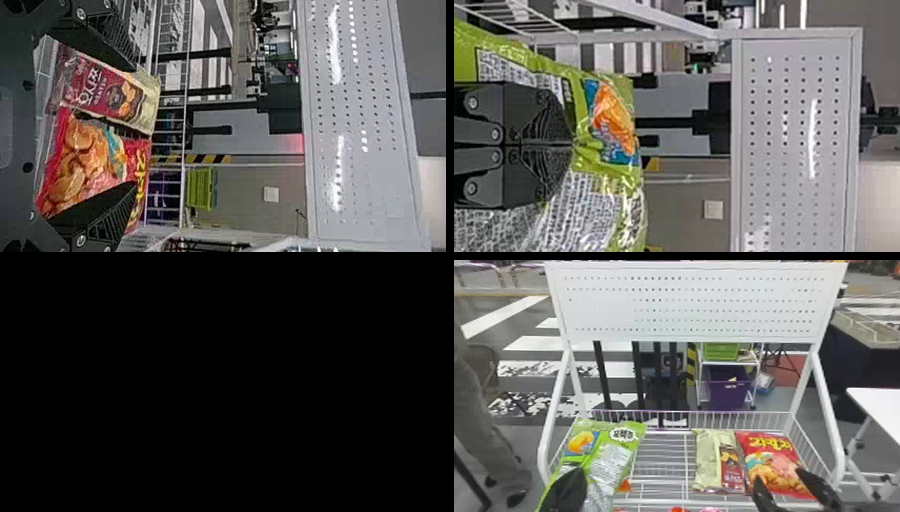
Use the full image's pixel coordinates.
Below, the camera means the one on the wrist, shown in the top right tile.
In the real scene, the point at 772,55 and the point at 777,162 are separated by 17.0 centimeters, point to point.
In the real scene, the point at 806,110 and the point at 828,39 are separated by 11.7 centimeters, point to point.
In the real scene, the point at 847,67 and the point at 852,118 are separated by 7.9 centimeters, point to point.
